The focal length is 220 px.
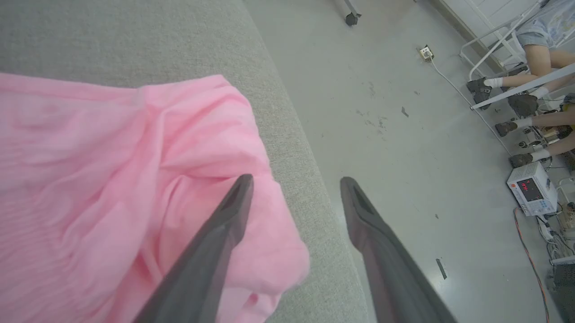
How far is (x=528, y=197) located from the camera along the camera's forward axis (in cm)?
115.0

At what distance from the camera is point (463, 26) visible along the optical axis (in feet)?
6.447

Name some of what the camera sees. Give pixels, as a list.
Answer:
- grey floor [382, 135]
- garment [112, 179]

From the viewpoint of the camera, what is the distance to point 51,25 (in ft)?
0.472
